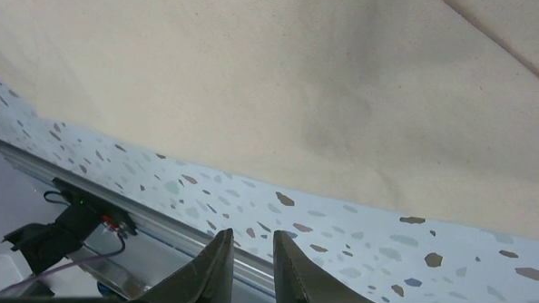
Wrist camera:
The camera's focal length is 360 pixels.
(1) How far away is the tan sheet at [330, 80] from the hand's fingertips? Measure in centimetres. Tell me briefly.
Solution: Roughly 10.0cm.
